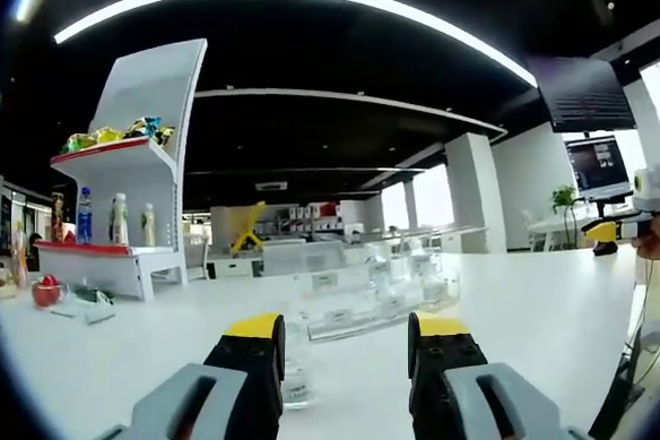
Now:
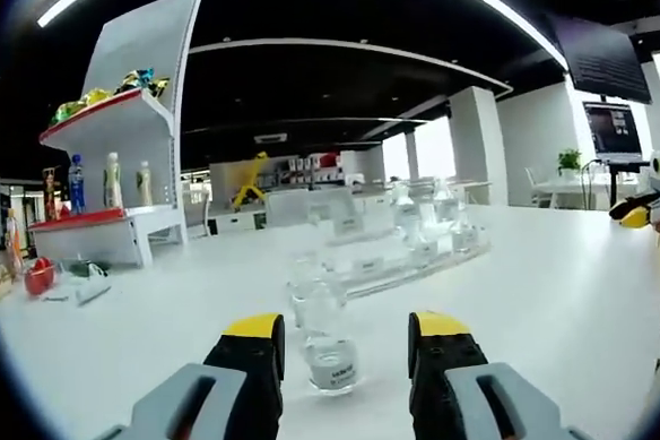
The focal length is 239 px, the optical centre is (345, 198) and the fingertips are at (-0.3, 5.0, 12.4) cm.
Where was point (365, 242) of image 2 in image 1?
[345, 293]
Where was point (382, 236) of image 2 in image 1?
[359, 290]
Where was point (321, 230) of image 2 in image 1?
[316, 278]
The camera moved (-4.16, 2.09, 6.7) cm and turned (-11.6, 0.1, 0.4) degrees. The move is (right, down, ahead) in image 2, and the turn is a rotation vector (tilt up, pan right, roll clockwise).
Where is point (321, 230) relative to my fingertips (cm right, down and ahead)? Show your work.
Same point in image 1: (316, 278)
Lens distortion: too large to triangulate
Estimated depth ≈ 38.3 cm
Right of the camera = (x - centre x) · depth / focal length = (321 - 345) · 38.3 / 239 = -3.8 cm
Down from the camera = (y - centre y) · depth / focal length = (230 - 198) · 38.3 / 239 = 5.1 cm
Offset = (right, down, depth) - fingertips = (-3.8, 5.1, 38.3) - (-0.3, 5.0, 12.4) = (-3.5, 0.1, 25.9) cm
Is that point where the fingertips would close? no
